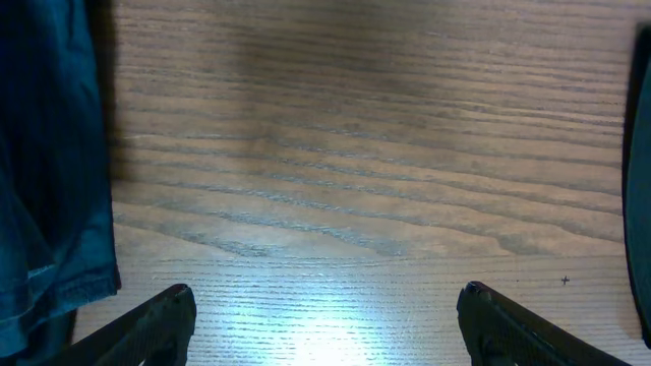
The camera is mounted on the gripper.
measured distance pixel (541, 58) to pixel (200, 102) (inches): 8.3
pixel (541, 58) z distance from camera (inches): 8.1
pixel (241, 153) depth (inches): 7.7
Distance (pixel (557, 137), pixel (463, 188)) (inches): 2.8
